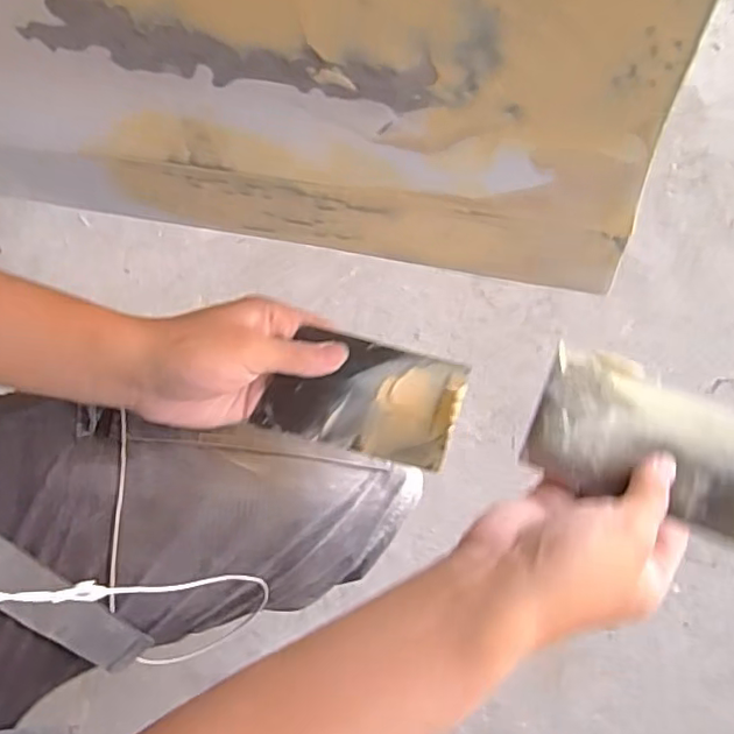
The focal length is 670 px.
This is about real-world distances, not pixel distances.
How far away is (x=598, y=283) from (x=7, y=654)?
435 mm

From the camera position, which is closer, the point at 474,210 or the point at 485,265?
the point at 474,210

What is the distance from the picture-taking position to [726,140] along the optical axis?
36.05 inches

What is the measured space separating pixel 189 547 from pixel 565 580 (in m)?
0.26

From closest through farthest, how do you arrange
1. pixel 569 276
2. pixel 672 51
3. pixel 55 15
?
pixel 672 51
pixel 55 15
pixel 569 276

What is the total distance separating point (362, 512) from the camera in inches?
20.00

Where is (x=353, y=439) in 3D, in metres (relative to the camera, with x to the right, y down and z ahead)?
(-0.008, 0.047, 0.428)

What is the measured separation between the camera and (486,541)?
30.8cm

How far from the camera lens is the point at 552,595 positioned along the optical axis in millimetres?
278

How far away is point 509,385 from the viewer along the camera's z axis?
781 millimetres

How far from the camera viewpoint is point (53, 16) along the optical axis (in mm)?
347

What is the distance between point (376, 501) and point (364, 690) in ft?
0.79

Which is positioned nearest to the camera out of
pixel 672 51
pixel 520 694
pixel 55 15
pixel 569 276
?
pixel 672 51

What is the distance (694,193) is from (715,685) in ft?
1.96

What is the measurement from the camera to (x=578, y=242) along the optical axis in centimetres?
40.7

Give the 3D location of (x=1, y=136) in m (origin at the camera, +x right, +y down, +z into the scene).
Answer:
(-0.233, -0.147, 0.441)

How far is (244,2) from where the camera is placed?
30.8cm

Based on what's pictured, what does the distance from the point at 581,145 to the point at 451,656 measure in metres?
0.25

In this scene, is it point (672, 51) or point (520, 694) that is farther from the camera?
point (520, 694)

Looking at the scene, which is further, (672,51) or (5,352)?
(5,352)

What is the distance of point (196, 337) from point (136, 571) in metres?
0.16

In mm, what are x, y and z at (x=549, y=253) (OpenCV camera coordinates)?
(116, -72, 430)

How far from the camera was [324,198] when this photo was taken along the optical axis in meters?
0.43
